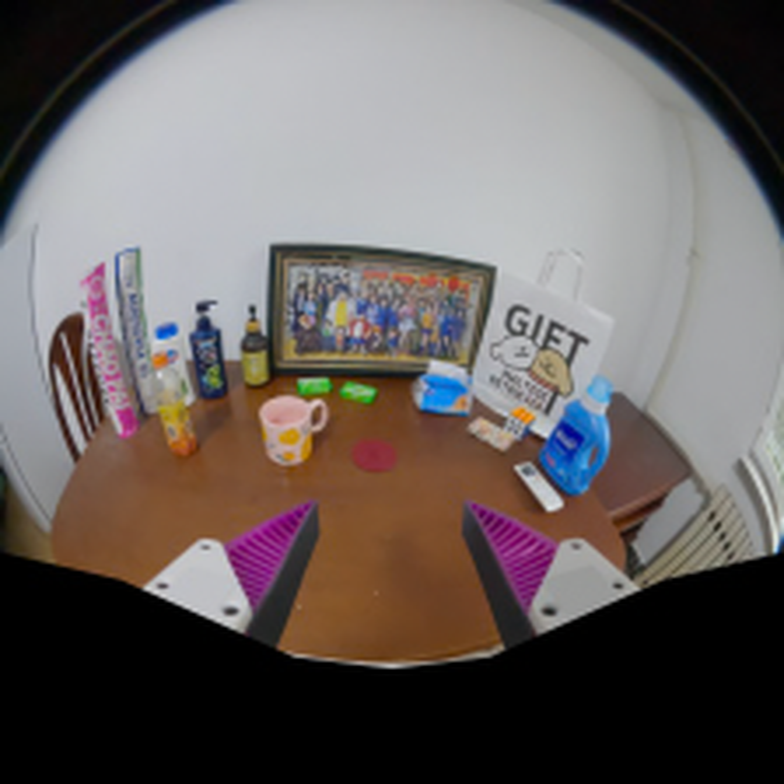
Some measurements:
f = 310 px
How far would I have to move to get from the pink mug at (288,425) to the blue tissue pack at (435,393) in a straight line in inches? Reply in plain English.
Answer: It's about 14.7 inches.
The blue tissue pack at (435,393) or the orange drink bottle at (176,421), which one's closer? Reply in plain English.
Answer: the orange drink bottle
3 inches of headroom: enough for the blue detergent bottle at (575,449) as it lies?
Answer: No
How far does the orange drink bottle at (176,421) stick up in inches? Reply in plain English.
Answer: Its top is 8.2 inches up.
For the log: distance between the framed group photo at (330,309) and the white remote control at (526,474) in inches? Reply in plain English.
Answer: They're about 24.4 inches apart.
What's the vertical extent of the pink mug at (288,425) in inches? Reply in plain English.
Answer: It stands 3.8 inches high.
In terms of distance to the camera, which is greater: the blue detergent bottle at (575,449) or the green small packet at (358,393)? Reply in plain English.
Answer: The green small packet, it's more distant.
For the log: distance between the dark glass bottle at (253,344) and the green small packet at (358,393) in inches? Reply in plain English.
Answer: Best guess: 11.3 inches.
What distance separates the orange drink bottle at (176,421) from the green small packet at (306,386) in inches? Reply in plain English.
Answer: Around 13.5 inches.
